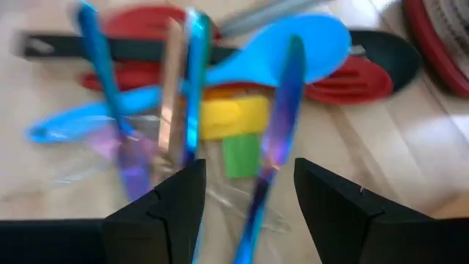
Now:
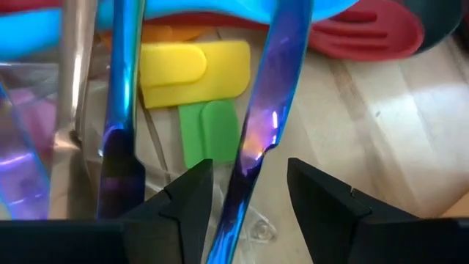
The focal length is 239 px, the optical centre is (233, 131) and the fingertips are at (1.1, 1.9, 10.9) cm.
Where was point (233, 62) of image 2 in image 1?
[257, 110]
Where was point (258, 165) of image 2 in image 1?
[270, 174]
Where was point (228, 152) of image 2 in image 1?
[254, 169]
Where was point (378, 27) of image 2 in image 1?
[360, 80]
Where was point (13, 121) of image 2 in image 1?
[132, 149]
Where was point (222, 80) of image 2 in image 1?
[250, 121]
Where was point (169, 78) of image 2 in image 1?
[217, 121]
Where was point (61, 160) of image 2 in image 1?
[155, 172]
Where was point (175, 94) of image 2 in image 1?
[220, 131]
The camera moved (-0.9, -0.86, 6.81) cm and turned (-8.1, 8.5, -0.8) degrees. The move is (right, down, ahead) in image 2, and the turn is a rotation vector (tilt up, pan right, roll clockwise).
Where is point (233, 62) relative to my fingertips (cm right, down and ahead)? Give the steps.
Match in image 1: (257, 110)
Lens distortion: small
Without the rotation = (257, 110) rotated by (8.1, -8.5, 0.8) degrees = (222, 75)
Shift in y = 75 - 62 = 13 px
Pixels from centre = 75 - 131 = -56 px
Depth = (focal length * move down - pixels from centre * move ahead) / shift = (239 * (-0.86) - (-56) * 6.81) / 13 = (-205.54 - (-381.36)) / 13 = 175.82 / 13 = 13.5 cm
Right of the camera = (x - centre x) * depth / focal length = (233 - 233) * 13.5 / 239 = 0.0 cm
Down from the camera = (y - centre y) * depth / focal length = (62 - 131) * 13.5 / 239 = -3.9 cm
From the fingertips = (right, down, depth) - fingertips = (0.0, -3.9, 13.5) - (1.1, 1.9, 10.9) = (-1.1, -5.8, 2.6) cm
Between the fingers? no
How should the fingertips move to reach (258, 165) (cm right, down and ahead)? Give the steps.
Match in image 1: (270, 174)
Lens distortion: small
Without the rotation = (270, 174) rotated by (8.1, -8.5, 0.8) degrees = (234, 140)
Shift in y = 140 - 165 = -25 px
Pixels from centre = 140 - 131 = 9 px
Depth = (focal length * move down - pixels from centre * move ahead) / shift = (239 * (-0.86) - 9 * 6.81) / (-25) = (-205.54 - 61.29) / (-25) = -266.83 / (-25) = 10.7 cm
Right of the camera = (x - centre x) * depth / focal length = (258 - 233) * 10.7 / 239 = 1.1 cm
Down from the camera = (y - centre y) * depth / focal length = (165 - 131) * 10.7 / 239 = 1.5 cm
From the fingertips = (right, down, depth) - fingertips = (1.1, 1.5, 10.7) - (1.1, 1.9, 10.9) = (0.0, -0.4, -0.2) cm
Between the fingers? yes
